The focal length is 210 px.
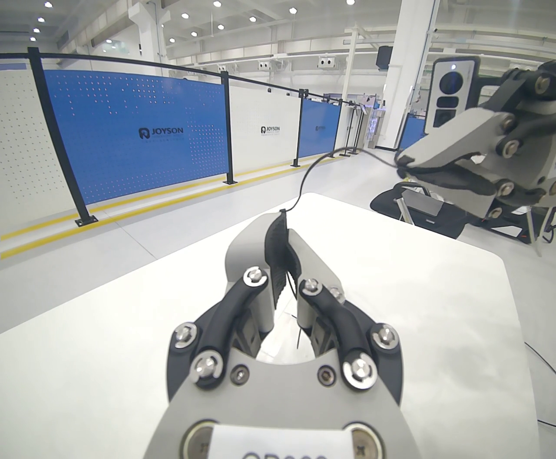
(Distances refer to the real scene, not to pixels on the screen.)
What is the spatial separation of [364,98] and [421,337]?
210.44 inches

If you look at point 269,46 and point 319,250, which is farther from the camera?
point 269,46

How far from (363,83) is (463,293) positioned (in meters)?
5.684

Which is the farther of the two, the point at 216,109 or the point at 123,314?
the point at 216,109

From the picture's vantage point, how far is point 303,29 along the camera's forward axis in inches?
178.06

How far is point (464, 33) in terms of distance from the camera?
139.07 inches

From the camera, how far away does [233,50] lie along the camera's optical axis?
4.940 meters

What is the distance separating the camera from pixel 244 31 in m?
4.840

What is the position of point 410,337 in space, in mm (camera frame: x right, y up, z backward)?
(185, -157, -293)

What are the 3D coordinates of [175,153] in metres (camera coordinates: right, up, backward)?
(-1.000, 0.715, -1.907)

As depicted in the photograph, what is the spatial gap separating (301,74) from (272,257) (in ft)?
20.308

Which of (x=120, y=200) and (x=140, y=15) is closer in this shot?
(x=120, y=200)

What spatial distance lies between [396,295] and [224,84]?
242.1 centimetres

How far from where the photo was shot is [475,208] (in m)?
0.143

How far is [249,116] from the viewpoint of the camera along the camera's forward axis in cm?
249.6

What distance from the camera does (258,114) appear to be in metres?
2.588

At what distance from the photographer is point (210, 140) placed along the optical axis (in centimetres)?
213.9

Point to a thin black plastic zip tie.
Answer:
[304, 177]
